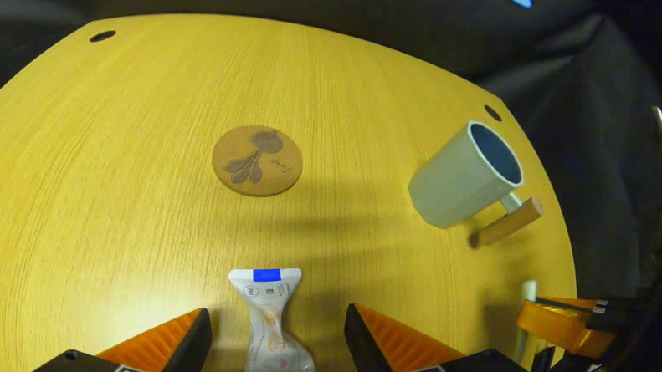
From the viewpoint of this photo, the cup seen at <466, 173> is 200 mm away.
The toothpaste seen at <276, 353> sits 130 mm from the camera.
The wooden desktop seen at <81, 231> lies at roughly 141 mm from the camera.
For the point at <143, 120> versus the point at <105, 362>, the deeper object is the point at <143, 120>.
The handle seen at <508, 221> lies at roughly 211 mm from the camera.
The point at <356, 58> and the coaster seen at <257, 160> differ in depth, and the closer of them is the coaster seen at <257, 160>.
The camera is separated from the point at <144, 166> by 195 mm.
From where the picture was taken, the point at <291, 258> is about 195 mm away.
